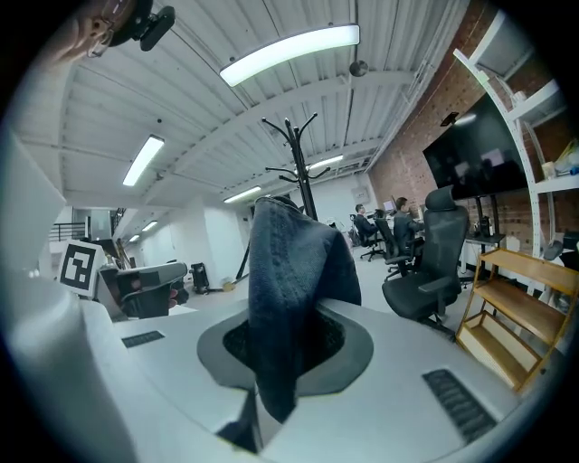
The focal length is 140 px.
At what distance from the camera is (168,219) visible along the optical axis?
12.925ft

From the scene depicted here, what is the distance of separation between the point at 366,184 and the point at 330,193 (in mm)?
1319

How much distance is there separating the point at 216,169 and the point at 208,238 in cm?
183.0

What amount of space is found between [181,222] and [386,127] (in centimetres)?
626.1

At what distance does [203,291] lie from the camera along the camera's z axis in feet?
10.914

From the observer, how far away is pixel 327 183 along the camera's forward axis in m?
4.555

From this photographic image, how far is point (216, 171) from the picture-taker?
2.829 metres

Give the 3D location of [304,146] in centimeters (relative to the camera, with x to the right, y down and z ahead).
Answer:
(34.4, -186.3, 281.5)

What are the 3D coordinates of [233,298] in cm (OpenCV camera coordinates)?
(-126.8, 160.2, 280.9)

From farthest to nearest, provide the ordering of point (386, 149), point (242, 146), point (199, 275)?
1. point (199, 275)
2. point (386, 149)
3. point (242, 146)

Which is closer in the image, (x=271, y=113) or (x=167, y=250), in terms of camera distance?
(x=271, y=113)

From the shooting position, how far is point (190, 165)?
2.266 meters

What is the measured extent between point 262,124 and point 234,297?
139.98 inches

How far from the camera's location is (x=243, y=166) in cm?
301.5

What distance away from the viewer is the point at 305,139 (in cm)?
254.5

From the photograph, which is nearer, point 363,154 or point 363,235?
point 363,235

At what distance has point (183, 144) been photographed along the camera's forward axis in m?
1.661
